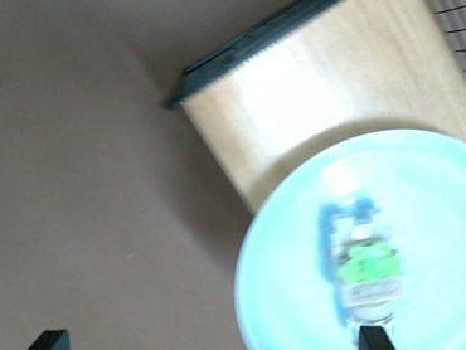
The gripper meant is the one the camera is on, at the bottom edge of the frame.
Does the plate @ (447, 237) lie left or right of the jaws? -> right
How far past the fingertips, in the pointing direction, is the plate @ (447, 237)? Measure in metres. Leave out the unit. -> 0.144
